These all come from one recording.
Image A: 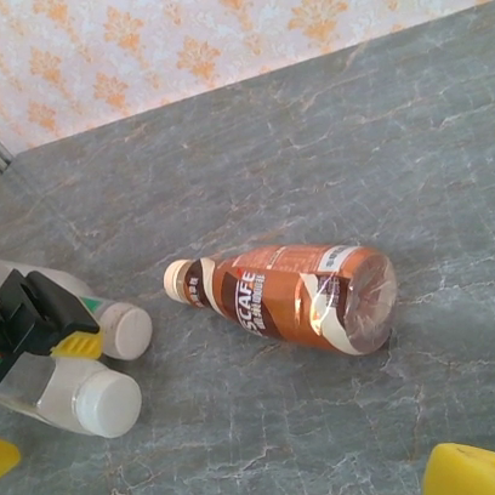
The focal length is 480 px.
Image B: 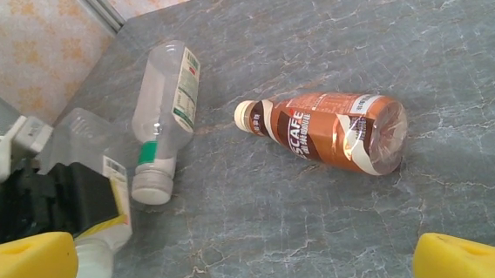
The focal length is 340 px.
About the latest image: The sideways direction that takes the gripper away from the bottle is right.
